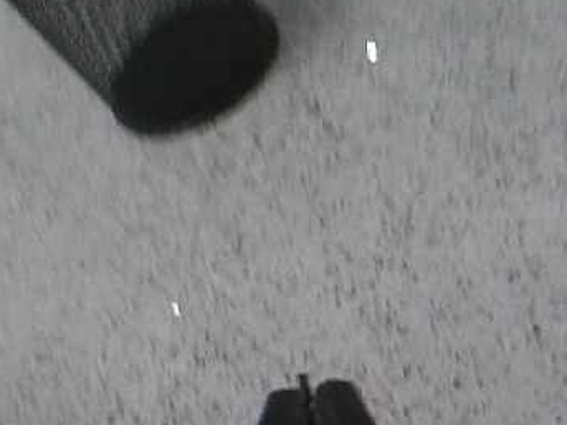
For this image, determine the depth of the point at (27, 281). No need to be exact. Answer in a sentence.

Measured from the camera, the point at (27, 281) is 33 cm away.

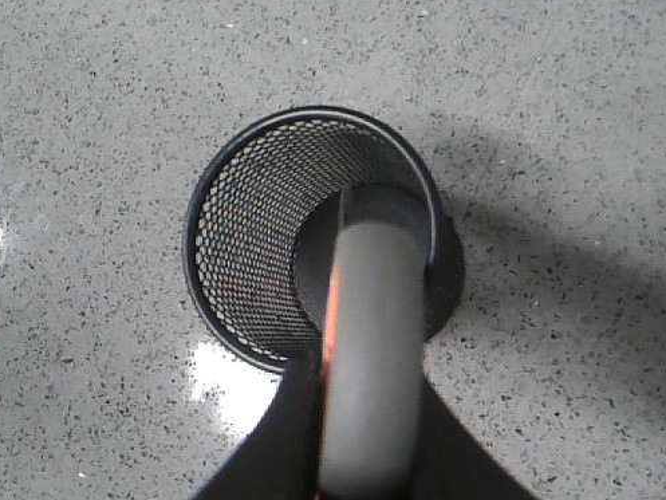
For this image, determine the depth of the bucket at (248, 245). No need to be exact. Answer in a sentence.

Measured from the camera, the bucket at (248, 245) is 26 cm away.

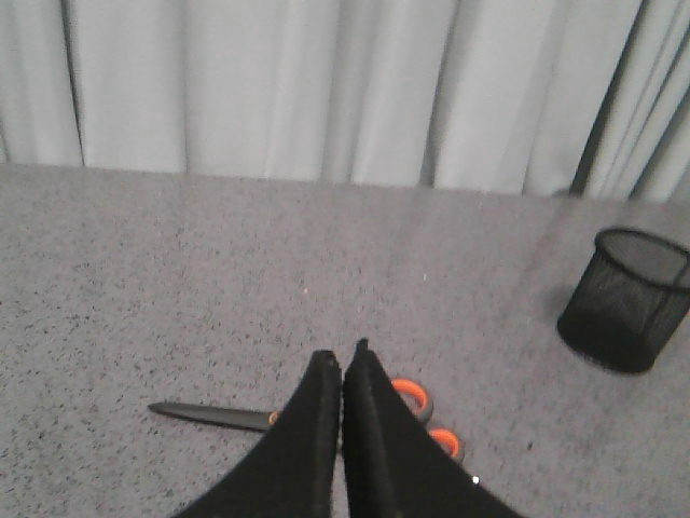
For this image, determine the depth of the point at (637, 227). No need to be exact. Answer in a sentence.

Measured from the camera, the point at (637, 227) is 69 cm away.

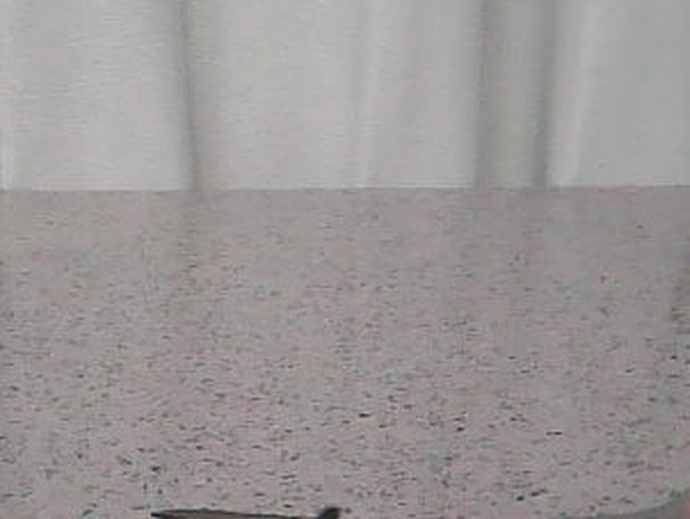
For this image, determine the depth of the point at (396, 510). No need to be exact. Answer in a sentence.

Measured from the camera, the point at (396, 510) is 31 cm away.

